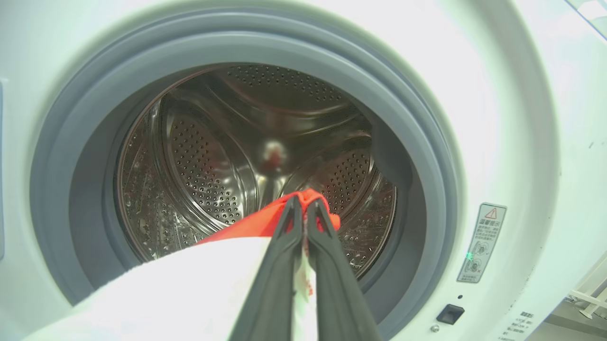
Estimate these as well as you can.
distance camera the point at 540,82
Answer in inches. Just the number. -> 5
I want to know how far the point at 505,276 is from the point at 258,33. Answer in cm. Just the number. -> 27
